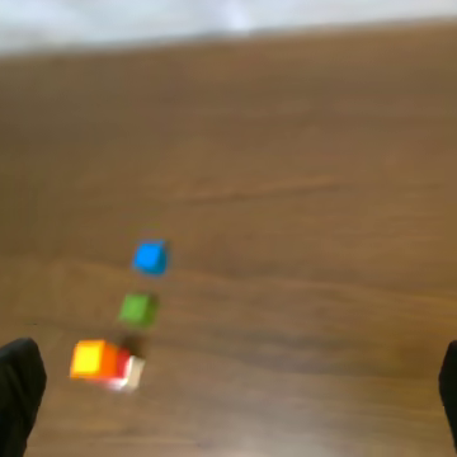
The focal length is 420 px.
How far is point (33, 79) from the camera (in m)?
0.659
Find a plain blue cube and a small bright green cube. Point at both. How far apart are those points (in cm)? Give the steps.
Plain blue cube: pixel (149, 258), depth ~ 44.3 cm
Small bright green cube: pixel (137, 311), depth ~ 44.0 cm
Offset across the image ~ 5.7 cm
Depth offset = 44.3 - 44.0 = 0.3 cm
Straight-line distance = sqrt(offset across the image**2 + depth offset**2) = sqrt(5.7**2 + 0.3**2) = 5.7 cm
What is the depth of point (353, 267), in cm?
41.0
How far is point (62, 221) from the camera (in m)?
0.519
